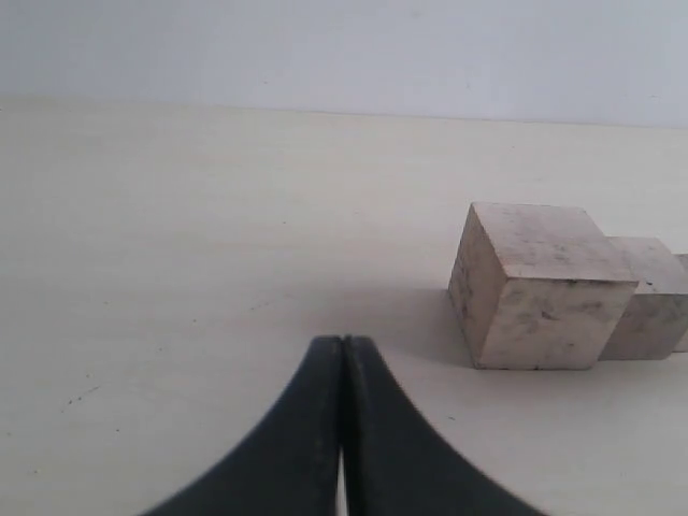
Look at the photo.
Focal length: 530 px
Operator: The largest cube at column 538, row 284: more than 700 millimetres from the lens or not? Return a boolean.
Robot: false
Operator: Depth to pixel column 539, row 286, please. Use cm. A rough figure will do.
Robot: 29 centimetres
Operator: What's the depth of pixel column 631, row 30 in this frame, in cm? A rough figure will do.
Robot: 61 centimetres
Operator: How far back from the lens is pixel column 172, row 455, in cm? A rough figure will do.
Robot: 27 centimetres
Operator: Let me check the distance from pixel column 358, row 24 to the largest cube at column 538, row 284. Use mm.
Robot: 409 millimetres
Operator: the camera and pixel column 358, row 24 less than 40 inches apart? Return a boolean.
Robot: true
